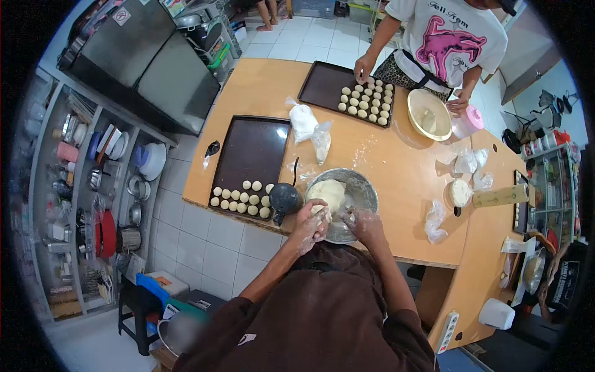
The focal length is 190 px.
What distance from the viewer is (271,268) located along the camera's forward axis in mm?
407

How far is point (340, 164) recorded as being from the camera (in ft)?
2.118

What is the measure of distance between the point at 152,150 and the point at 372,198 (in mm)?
1691

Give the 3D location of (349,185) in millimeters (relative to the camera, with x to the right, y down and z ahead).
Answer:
(157, -23, 613)

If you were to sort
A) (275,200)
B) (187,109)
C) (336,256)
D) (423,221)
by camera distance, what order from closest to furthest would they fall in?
(336,256), (275,200), (423,221), (187,109)

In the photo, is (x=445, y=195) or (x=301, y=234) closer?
(x=301, y=234)

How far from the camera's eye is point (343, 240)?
0.561 m

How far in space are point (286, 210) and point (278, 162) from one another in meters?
0.203

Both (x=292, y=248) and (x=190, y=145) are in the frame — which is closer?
(x=292, y=248)

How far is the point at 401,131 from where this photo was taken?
2.140ft

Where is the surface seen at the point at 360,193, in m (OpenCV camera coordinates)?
(0.189, 0.002, 0.592)

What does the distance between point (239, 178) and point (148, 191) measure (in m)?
1.296

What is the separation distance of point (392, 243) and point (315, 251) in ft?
1.029

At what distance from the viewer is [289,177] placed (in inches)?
25.35

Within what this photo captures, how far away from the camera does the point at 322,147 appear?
0.624m

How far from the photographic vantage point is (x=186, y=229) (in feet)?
4.601

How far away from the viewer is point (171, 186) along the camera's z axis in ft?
4.684

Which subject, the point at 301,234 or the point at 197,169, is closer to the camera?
the point at 301,234

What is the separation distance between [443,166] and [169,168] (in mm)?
1979

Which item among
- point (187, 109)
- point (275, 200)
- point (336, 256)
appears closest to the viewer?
point (336, 256)

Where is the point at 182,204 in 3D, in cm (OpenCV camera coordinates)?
(-103.3, 10.0, 142.0)

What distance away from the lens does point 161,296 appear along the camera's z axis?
3.216 feet

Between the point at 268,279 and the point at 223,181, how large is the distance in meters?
0.409
